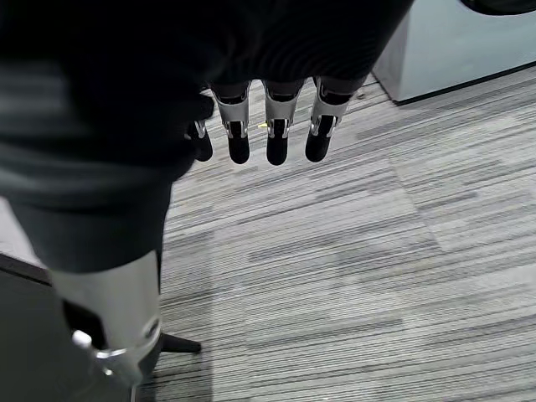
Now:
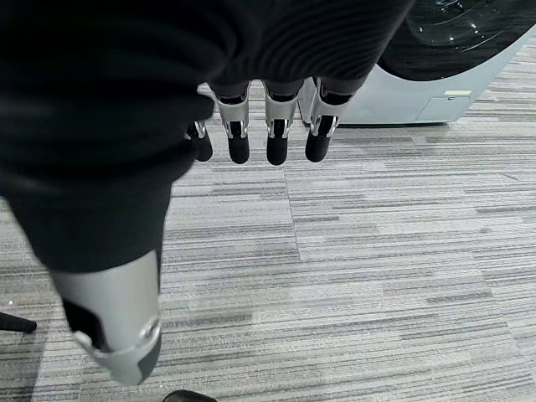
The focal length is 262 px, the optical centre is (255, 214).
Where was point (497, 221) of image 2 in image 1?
out of view
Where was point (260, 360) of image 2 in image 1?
[426, 368]
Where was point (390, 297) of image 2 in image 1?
out of view
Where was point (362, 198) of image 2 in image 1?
[499, 163]
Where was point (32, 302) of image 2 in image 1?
[193, 326]
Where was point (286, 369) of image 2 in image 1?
[463, 376]
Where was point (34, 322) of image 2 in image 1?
[199, 343]
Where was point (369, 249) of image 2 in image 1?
[531, 222]
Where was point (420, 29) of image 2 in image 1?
out of view
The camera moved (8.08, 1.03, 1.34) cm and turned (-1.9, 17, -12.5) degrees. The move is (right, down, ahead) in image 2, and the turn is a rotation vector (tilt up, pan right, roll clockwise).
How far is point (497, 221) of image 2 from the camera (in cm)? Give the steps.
Same point in image 1: out of view, so can't triangulate
Depth ≈ 72.2 cm
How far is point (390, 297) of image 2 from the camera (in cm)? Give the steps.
Same point in image 1: out of view, so can't triangulate
Depth ≈ 59.1 cm
